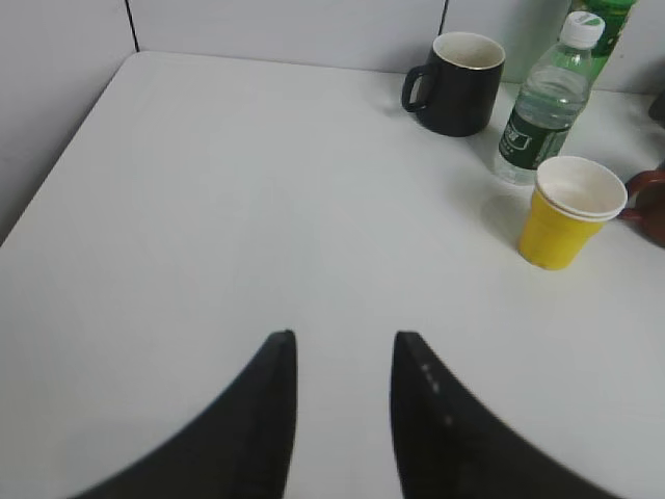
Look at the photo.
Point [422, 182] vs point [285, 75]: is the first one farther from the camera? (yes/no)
no
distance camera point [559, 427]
36.2 cm
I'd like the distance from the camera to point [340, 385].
37.1 cm
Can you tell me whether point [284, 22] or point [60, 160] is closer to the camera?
point [60, 160]
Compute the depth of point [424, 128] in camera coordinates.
60.3 cm
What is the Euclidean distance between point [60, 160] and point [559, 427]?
50.4 cm
